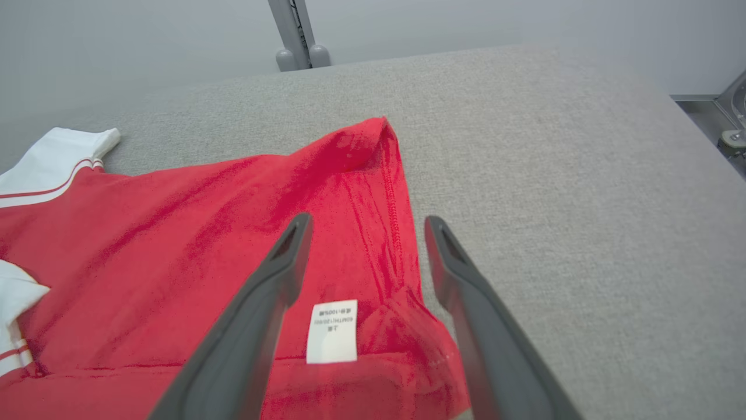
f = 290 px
Question: Do you think the small white care label is narrow enough for the gripper fingers if they open to 1 cm? Write 1 for yes and 0 for no.
Answer: 0

Question: Seen from the wrist camera, is moving the small white care label toward the garment located at column 143, row 247 a move to the right or to the left?
Answer: Left

Question: I need the image direction: is the small white care label up or down from the garment located at column 143, row 247 in this shot?
Answer: Down

